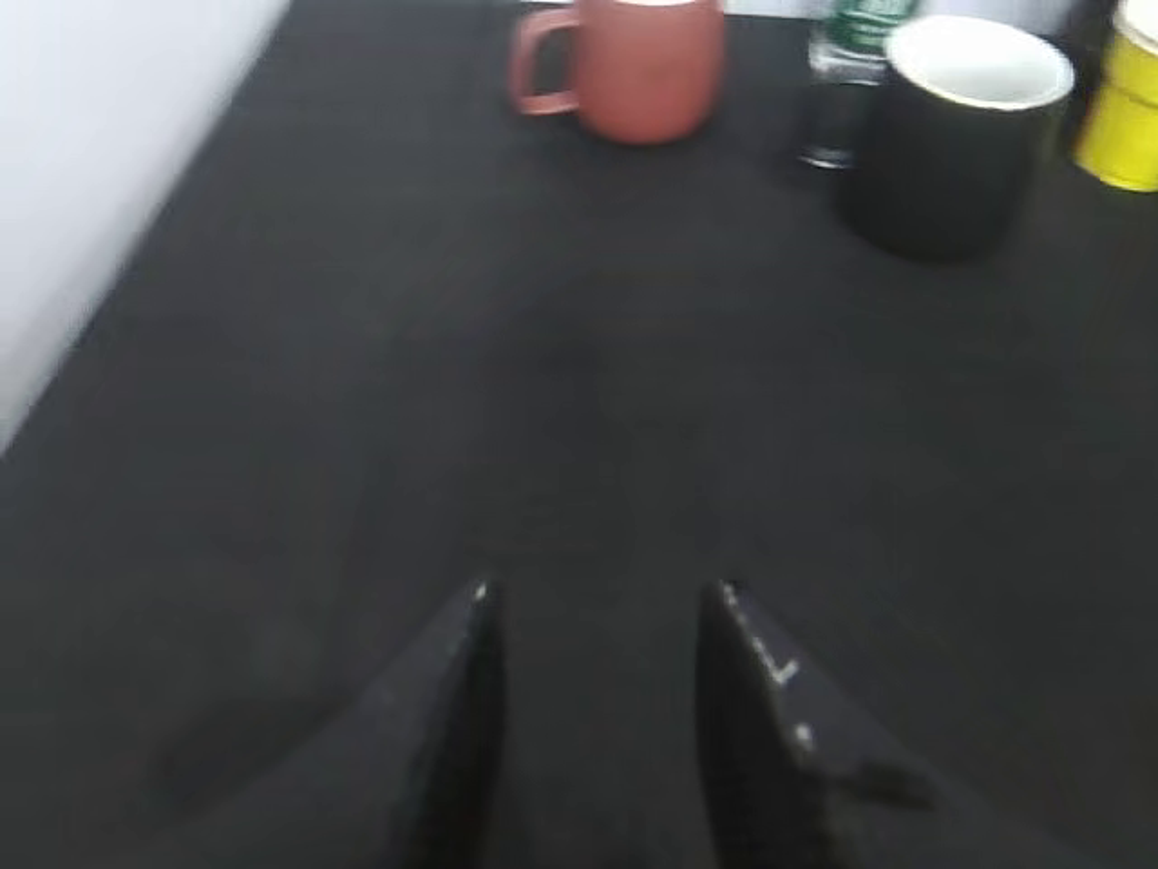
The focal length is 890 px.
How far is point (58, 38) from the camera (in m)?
0.425
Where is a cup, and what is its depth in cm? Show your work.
Location: (645, 55)
Opposite edges: (511, 72), (719, 72)
Span in the image = 719 - 511 = 208 px
Real span ~ 11.4 cm
Distance from the camera = focal length * real span / span in the image = 890 * 11.4 / 208 = 48.8 cm
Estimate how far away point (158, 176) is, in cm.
49.3
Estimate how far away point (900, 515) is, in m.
0.337
